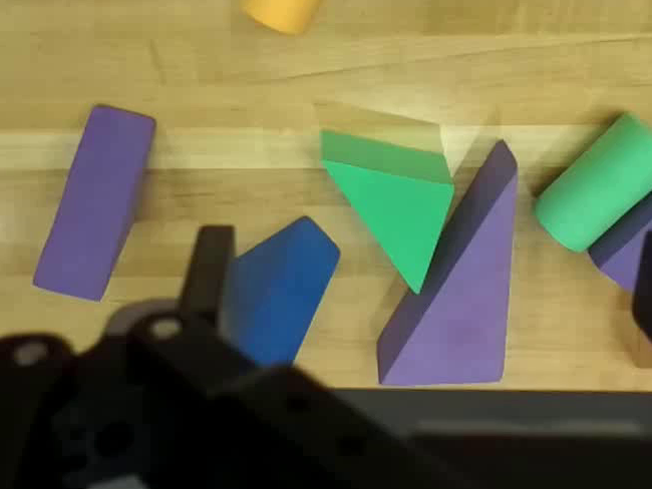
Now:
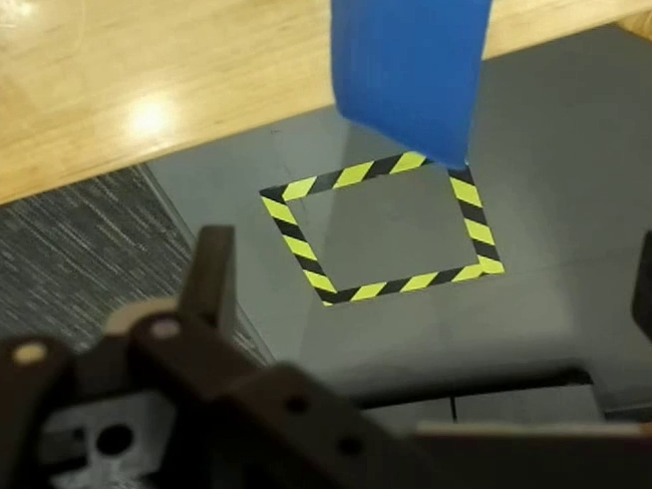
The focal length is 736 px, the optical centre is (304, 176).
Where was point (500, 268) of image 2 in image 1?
hidden
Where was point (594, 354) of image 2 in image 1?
out of view
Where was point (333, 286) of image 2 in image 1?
hidden
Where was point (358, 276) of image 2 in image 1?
hidden
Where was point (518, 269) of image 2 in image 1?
hidden
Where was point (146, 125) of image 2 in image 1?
hidden
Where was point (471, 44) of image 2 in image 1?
hidden
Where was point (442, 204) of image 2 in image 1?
hidden
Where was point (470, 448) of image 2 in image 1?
on the gripper
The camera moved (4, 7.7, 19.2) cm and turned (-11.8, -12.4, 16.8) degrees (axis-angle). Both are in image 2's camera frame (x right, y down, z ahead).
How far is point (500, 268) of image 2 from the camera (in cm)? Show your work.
Match in image 1: hidden, so can't triangulate
Depth: about 188.5 cm
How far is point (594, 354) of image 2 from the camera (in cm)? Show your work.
Match in image 1: out of view, so can't triangulate
Depth: about 212.7 cm
